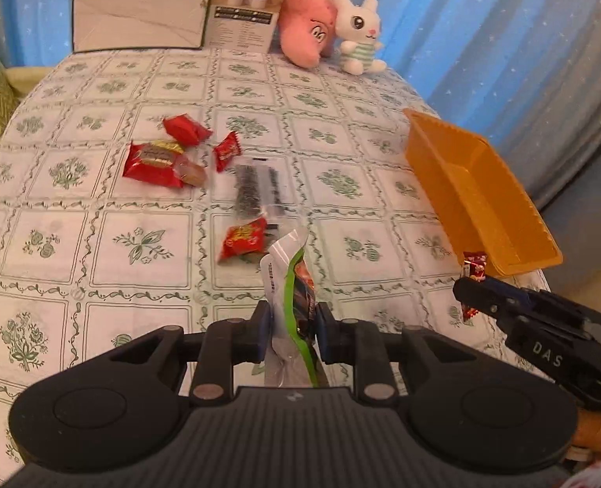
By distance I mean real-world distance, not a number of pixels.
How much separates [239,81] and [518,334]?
0.466 metres

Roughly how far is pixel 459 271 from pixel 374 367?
295 mm

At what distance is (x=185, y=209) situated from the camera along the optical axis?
250 millimetres

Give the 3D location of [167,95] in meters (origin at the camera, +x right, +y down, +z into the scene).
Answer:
(-0.181, -0.201, 0.333)

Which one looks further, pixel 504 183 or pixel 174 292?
pixel 504 183

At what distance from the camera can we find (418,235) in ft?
1.061

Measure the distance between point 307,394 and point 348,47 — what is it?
0.619 m

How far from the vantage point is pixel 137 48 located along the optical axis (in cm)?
39.4

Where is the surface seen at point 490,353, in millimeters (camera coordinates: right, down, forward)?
(213, 123, 259)

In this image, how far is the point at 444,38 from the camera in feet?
2.167

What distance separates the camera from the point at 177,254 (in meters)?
0.224

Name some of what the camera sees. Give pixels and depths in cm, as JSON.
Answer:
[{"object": "green-and-white snack packet", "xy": [290, 275], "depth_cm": 12.7}, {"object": "red packet", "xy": [245, 240], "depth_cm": 22.4}]

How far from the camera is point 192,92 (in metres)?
0.350

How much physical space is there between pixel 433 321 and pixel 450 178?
163 mm

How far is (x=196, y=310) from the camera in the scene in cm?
20.5

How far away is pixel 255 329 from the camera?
0.101 m

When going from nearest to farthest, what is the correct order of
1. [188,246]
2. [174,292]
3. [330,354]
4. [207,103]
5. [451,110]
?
[330,354] < [174,292] < [188,246] < [207,103] < [451,110]

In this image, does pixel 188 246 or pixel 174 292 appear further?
pixel 188 246
